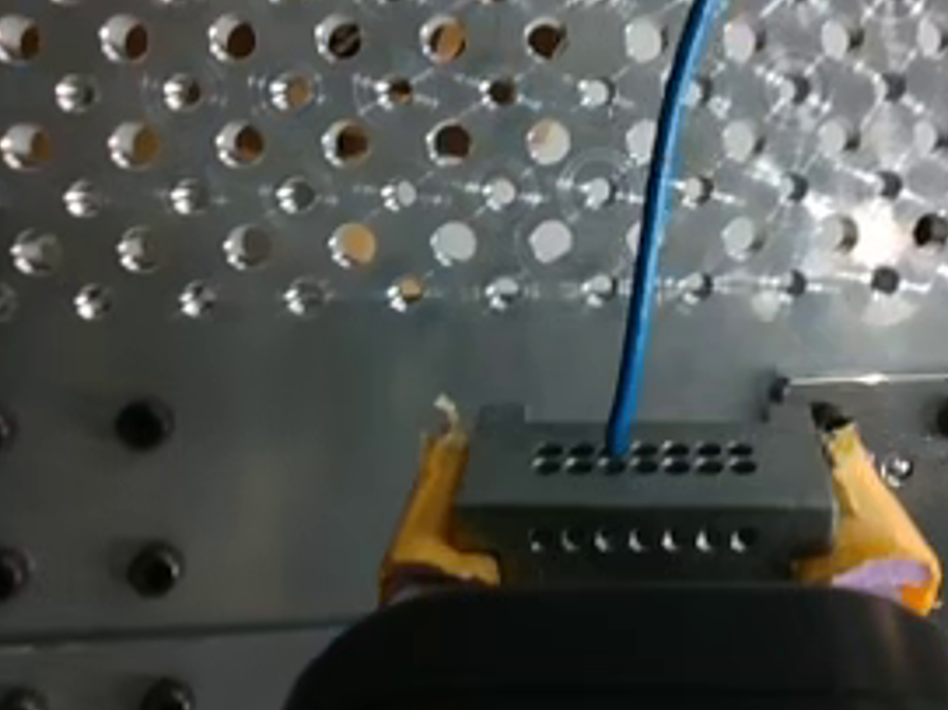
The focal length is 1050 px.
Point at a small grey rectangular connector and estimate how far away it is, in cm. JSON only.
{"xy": [708, 508], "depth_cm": 11.2}
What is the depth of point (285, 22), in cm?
20.4
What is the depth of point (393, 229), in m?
0.211
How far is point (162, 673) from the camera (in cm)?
22.0
